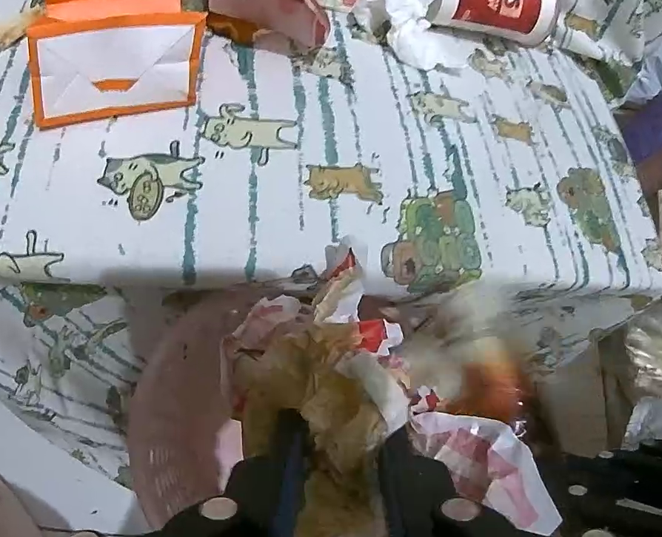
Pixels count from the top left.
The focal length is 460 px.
1. What's nearer the camera in this picture, the point at [168, 429] or the point at [582, 154]?
A) the point at [582, 154]
B) the point at [168, 429]
B
2. Depth-wise, the point at [553, 343] or the point at [161, 221]: which comes first?
A) the point at [553, 343]
B) the point at [161, 221]
B
3. Along the camera's optical axis, how much farther is the point at [654, 108] than the point at [600, 117]?
A) 10.7 centimeters
B) 6.4 centimeters
A
